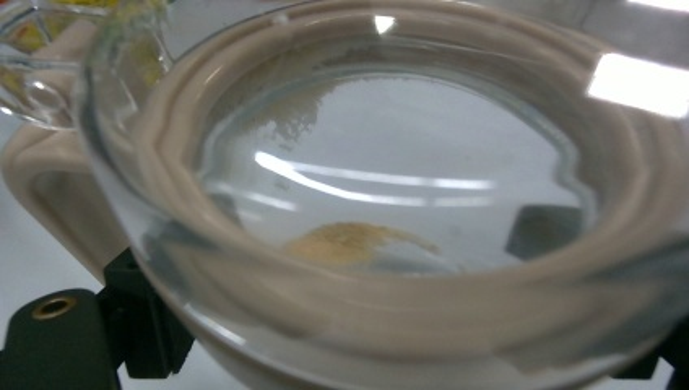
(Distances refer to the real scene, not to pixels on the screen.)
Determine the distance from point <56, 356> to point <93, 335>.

5 mm

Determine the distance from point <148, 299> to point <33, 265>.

180 mm

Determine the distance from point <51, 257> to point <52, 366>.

185 mm

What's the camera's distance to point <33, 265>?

189 mm

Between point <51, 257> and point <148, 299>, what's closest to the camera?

point <148, 299>

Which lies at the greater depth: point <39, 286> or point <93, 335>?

point <39, 286>

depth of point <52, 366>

50 mm

